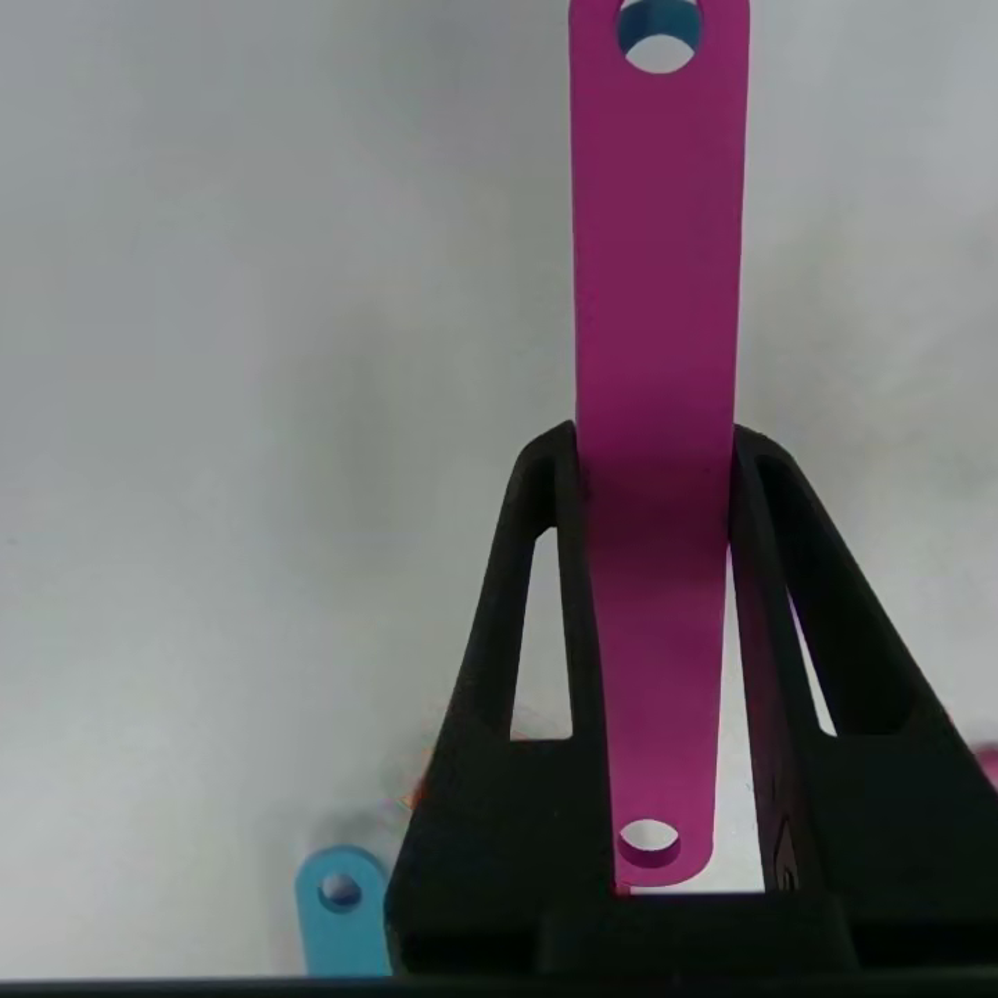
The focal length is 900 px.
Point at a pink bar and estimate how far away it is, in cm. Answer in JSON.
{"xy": [657, 122], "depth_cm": 10.5}
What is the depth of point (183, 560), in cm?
20.1
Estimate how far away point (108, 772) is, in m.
0.205
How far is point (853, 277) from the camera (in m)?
0.194
